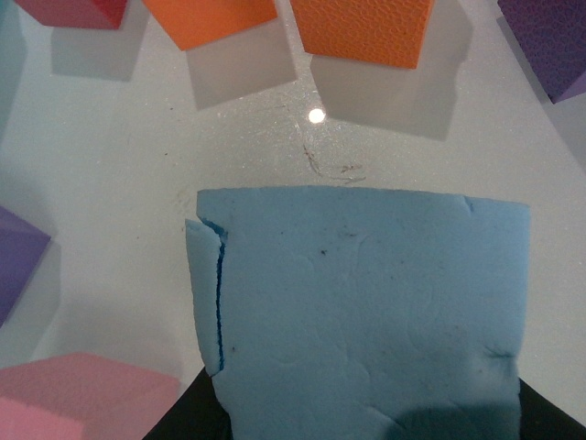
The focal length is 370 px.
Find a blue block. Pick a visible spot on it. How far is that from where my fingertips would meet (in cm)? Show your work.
Where the fingertips would meet: at (322, 306), depth ≈ 10.0 cm
Blue block: at (366, 313), depth ≈ 6.1 cm
Forward = object depth − fingertip depth = 6.1 − 10.0 = -3.9 cm
Right of the fingertips ≈ 0.4 cm
Down from the fingertips ≈ -0.8 cm
Distance = √(forward² + right² + down²) = √((-3.9)² + 0.4² + (-0.8)²) = 4.0 cm
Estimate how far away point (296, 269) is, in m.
0.06
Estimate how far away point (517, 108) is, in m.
0.17
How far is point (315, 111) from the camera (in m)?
0.19
